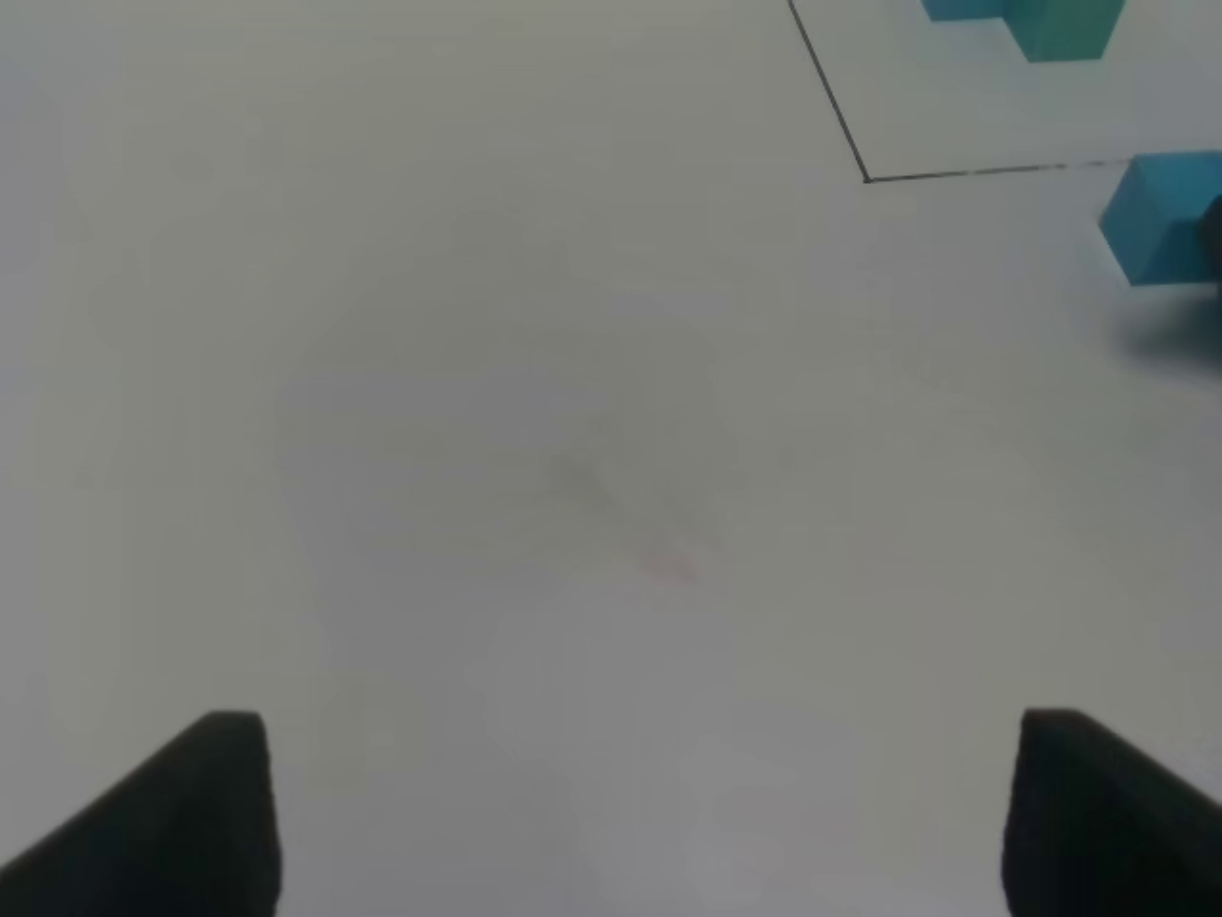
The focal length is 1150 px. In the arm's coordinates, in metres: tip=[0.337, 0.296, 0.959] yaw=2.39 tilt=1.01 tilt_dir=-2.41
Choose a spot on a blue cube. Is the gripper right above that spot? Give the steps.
Blue cube: at (1165, 214)
Going straight down, the gripper lands: below the picture
Offset right in the picture ≈ 0.253 m
Offset up in the picture ≈ 0.313 m
Picture right, in the arm's axes = (cos(yaw), sin(yaw)) = (cos(2.39), sin(2.39)) = (-0.731, 0.683)
Picture up, in the arm's axes = (-sin(yaw), cos(yaw)) = (-0.683, -0.731)
Move = offset right × picture right + offset up × picture up = 0.253 × (-0.731, 0.683) + 0.313 × (-0.683, -0.731) = (-0.399, -0.056) m
Goal = tip + move = (0.337, 0.296) + (-0.399, -0.056) = (-0.062, 0.240) m
Distance to move = √((-0.399)² + (-0.056)²) = 0.403 m
Lined up (within 0.02 m)? 0.403 ≥ 0.02, so no
